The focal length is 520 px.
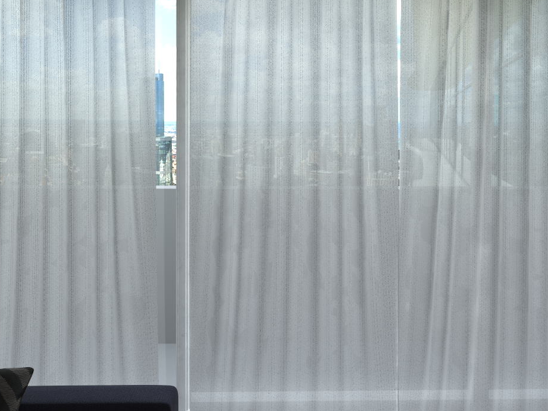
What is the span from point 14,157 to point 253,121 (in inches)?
51.4

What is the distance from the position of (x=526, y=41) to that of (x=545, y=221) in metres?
0.96

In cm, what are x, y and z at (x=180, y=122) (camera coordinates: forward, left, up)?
(284, 51, 46)

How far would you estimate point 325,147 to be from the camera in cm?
279

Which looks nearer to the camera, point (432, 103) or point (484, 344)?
point (432, 103)

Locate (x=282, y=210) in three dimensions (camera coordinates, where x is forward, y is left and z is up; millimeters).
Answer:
(2805, -44, -25)

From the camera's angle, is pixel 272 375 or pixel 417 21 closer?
pixel 417 21

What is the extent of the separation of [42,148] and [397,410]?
2.36 metres

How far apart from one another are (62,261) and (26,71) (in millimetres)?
1030

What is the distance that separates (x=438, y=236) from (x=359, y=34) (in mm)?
1165

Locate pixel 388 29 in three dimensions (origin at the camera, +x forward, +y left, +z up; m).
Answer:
(2.68, -0.60, 0.92)

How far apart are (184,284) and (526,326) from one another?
186 cm

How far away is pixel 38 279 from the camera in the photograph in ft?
9.42

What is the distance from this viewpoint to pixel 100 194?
9.18 ft

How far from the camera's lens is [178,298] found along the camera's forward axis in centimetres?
296

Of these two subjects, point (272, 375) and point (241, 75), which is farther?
point (272, 375)

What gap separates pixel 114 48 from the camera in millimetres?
2679

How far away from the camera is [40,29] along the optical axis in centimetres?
273

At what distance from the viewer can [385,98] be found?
2736 mm

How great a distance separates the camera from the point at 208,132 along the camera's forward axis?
2748 mm

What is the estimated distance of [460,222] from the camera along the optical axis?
2855 mm
